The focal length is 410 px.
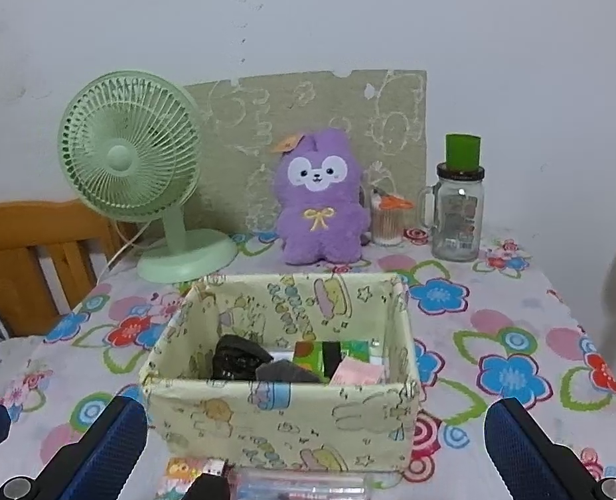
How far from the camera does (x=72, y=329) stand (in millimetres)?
499

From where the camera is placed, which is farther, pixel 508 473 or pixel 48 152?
pixel 48 152

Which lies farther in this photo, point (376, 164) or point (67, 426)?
point (376, 164)

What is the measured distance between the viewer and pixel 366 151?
0.682 metres

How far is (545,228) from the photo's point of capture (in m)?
0.698

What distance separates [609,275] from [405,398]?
0.768 meters

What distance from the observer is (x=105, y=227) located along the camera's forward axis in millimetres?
735

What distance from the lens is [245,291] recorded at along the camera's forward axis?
38.9 cm

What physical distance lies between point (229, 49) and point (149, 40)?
5.97 inches

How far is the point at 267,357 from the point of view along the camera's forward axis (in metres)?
0.375

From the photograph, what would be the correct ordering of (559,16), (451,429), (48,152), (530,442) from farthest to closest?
(48,152)
(559,16)
(451,429)
(530,442)

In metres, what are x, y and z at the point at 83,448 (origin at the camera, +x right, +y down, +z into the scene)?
(-0.053, 0.045, 0.077)

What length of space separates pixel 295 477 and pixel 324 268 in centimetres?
37.4

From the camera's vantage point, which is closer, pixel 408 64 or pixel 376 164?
pixel 408 64

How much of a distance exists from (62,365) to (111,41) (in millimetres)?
566

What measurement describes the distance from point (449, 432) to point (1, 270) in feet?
3.376

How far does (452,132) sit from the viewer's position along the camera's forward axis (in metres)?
0.651

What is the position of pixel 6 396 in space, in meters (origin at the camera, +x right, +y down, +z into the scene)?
(-0.363, 0.165, 0.368)

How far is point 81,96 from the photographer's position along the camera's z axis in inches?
17.80

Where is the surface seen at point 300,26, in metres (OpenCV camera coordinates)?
(-0.014, -0.369, 0.603)

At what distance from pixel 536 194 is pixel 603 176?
16.3cm

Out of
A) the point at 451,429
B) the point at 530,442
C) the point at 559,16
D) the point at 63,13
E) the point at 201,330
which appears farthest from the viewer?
the point at 63,13

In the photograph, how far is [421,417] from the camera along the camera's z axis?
329 millimetres
